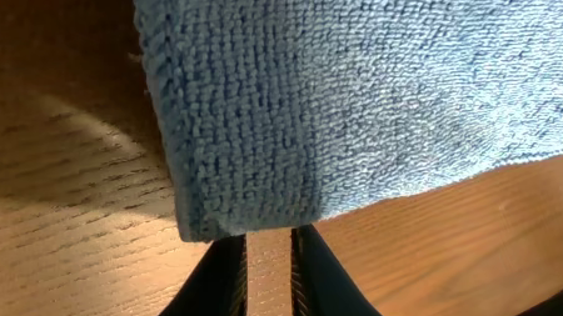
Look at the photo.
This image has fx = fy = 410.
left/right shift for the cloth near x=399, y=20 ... 2.5 cm to the right.
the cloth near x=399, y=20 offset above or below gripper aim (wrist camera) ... 5.4 cm up.
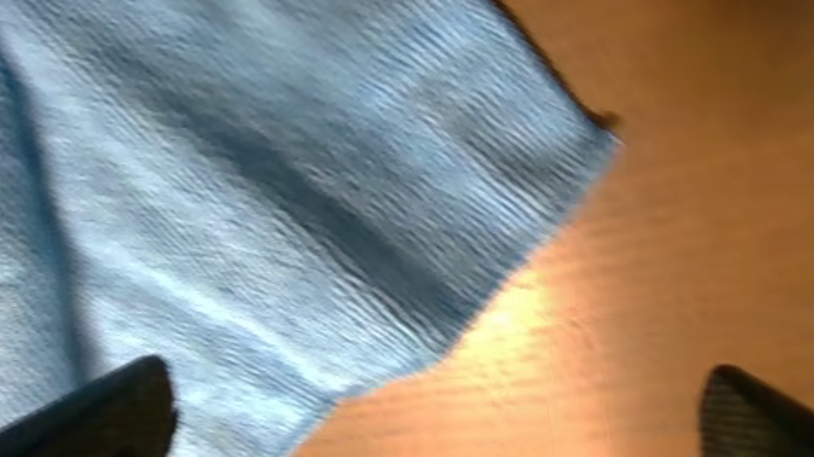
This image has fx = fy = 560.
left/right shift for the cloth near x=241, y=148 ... 4.7 cm to the left.
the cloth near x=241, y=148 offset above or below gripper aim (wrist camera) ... 2.5 cm up.
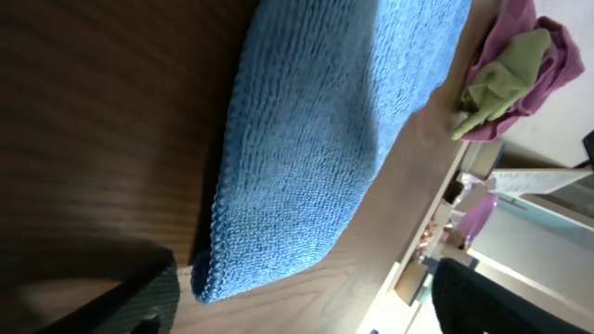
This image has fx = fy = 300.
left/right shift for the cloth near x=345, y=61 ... 1.6 cm to the right.
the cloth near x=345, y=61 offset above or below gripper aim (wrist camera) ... 6.0 cm up.
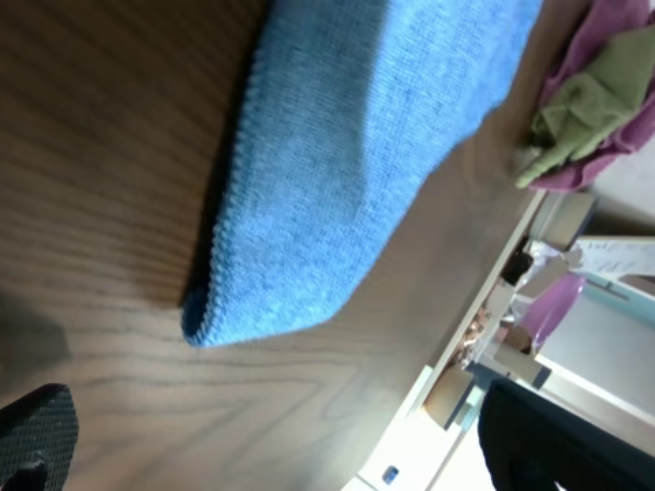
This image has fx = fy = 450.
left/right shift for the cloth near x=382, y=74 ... 3.2 cm to the right.
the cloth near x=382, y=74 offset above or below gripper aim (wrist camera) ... 6.1 cm up.
